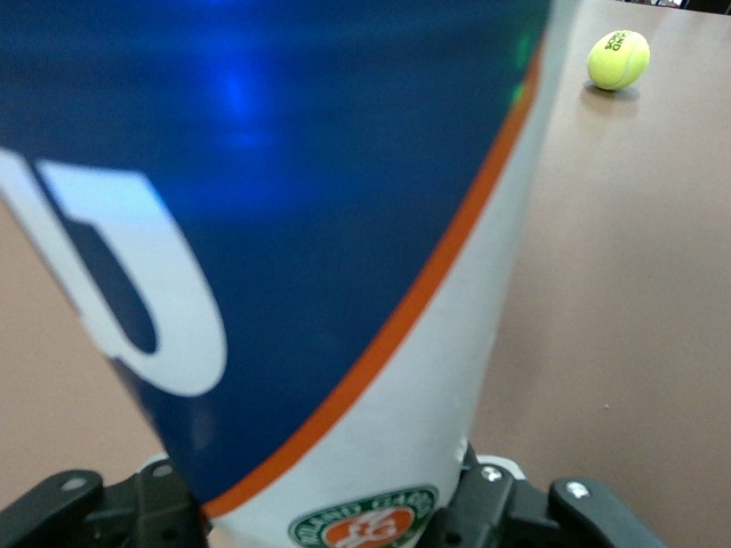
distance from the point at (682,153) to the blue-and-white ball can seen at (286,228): 21.6 inches
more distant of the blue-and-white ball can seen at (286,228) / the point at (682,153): the point at (682,153)
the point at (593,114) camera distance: 20.6 inches
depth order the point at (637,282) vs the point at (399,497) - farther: the point at (637,282)
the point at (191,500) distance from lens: 3.7 inches
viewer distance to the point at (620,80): 22.0 inches
